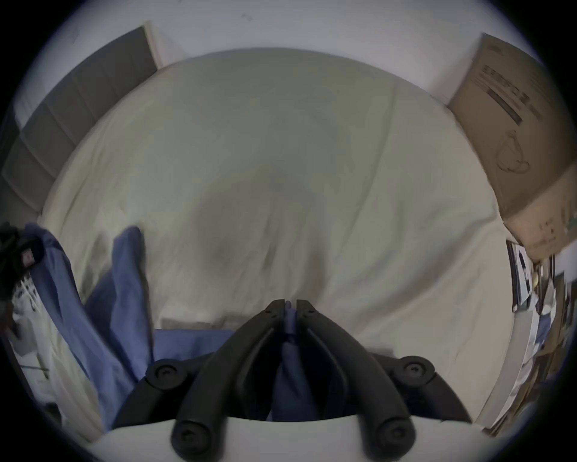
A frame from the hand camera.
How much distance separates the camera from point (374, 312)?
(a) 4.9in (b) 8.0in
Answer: a
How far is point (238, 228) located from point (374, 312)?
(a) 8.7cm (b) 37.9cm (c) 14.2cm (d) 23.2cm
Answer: c
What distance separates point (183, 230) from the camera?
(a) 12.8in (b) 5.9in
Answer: b
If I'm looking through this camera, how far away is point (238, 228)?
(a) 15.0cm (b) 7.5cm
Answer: a
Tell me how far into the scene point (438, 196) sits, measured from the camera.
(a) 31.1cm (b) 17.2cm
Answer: b
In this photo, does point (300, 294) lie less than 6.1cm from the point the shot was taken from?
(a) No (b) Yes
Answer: a
